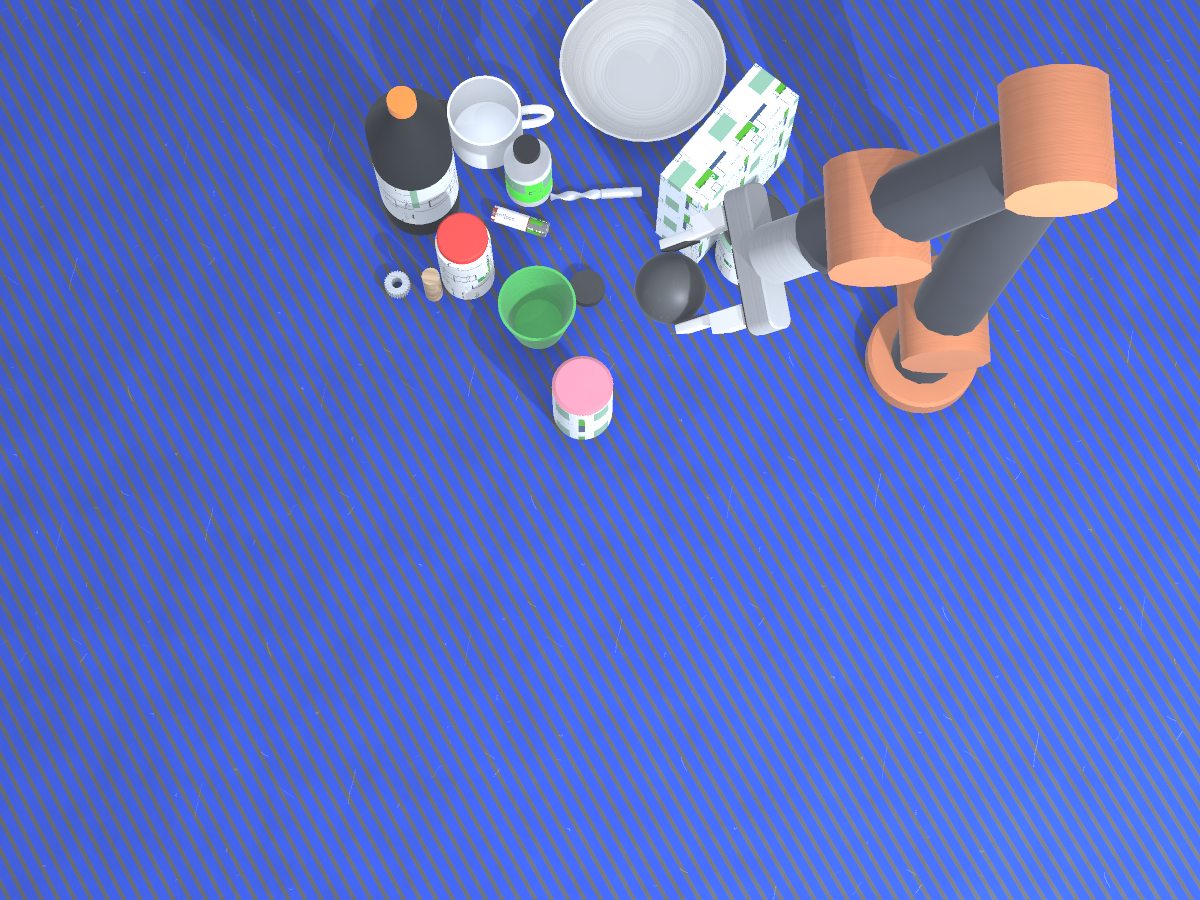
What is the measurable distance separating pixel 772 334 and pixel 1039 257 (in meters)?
0.32

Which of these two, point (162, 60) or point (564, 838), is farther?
point (162, 60)

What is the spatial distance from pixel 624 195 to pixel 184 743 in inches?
30.92

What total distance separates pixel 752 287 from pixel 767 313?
3.1 cm

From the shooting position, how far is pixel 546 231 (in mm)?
2736

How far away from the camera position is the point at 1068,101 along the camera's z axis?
6.510ft

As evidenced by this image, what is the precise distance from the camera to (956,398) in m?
2.68

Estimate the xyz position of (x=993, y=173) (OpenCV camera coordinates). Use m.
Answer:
(0.333, -0.234, 2.040)

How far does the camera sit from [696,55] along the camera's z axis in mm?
2784

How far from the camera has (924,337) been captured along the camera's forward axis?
98.02 inches

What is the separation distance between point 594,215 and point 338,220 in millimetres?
292

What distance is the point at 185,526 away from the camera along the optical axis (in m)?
2.67

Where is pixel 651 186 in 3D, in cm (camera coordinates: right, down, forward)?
(5.9, -30.2, 276.2)

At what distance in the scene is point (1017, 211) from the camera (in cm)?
204.2

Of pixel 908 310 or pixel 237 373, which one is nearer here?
pixel 908 310

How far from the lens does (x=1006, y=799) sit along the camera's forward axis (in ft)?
8.56
